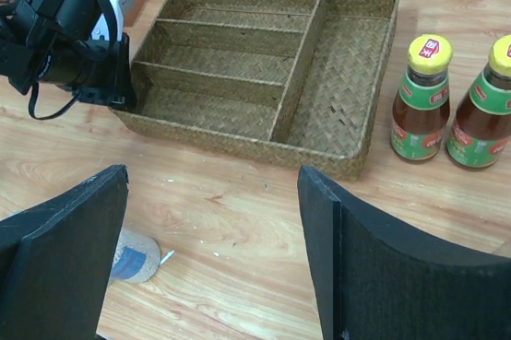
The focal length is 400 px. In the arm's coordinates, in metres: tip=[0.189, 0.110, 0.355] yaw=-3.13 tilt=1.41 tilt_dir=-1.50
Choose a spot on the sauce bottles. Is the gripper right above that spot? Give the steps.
Sauce bottles: at (421, 100)
Going straight down, the gripper lands at: (322, 291)
Gap right in the image ≈ 0.119 m
Gap up in the image ≈ 0.137 m
Image right, in the arm's axes = (cos(yaw), sin(yaw)) = (cos(-3.13), sin(-3.13)) = (-1.000, -0.012)
Image up, in the arm's axes = (-sin(yaw), cos(yaw)) = (0.012, -1.000)
Move = gap right × image right + gap up × image up = 0.119 × (-1.000, -0.012) + 0.137 × (0.012, -1.000) = (-0.117, -0.138) m
Target = tip + move = (0.189, 0.110) + (-0.117, -0.138) = (0.072, -0.028) m
Length of the move = √((-0.117)² + (-0.138)²) = 0.181 m
Lined up (within 0.02 m)? 0.181 ≥ 0.02, so no
